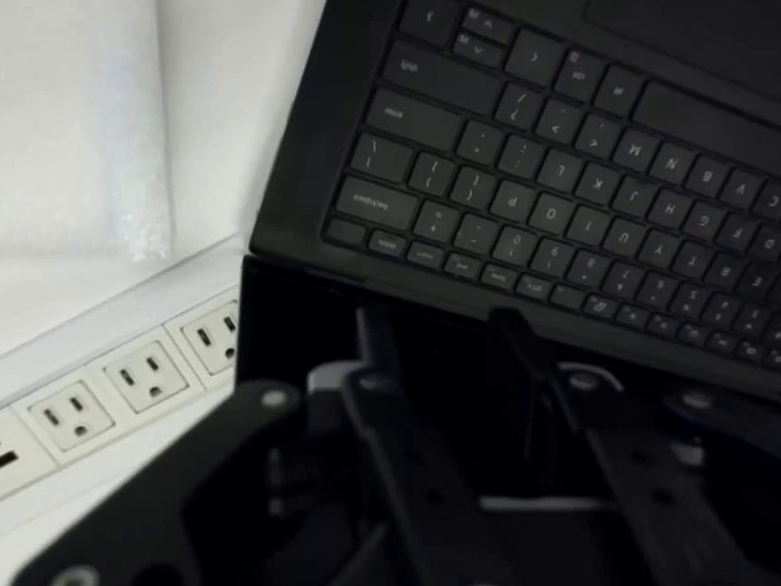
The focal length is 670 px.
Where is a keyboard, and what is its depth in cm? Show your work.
Pixel: (551, 179)
Edge pixels: (589, 317), (667, 84)
Size in the image = √((667 − 589)² + (317 − 84)²) = 246 px
True size ≈ 10.5 cm
Distance from the camera = focal length × true size ÷ size in the image = 670 × 10.5 ÷ 246 = 28.6 cm
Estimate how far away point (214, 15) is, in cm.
24.7
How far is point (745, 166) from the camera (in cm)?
29.5
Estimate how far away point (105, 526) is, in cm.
8.8
